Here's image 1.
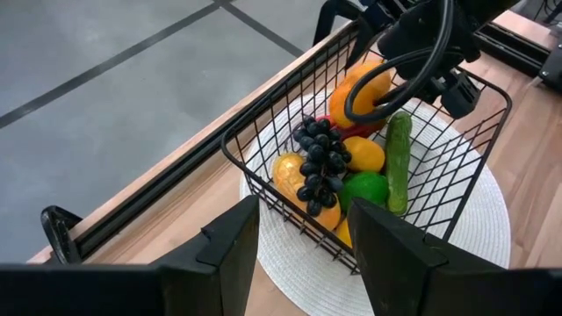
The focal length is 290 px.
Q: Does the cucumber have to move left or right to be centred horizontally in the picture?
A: left
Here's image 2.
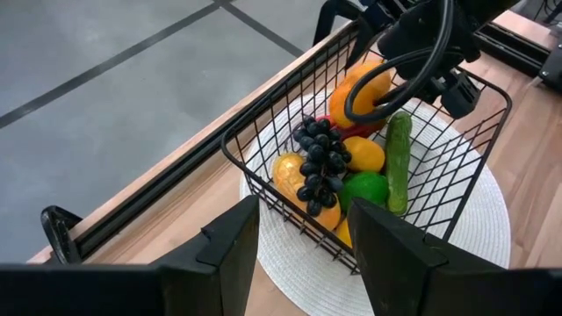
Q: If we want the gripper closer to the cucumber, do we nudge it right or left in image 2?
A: right
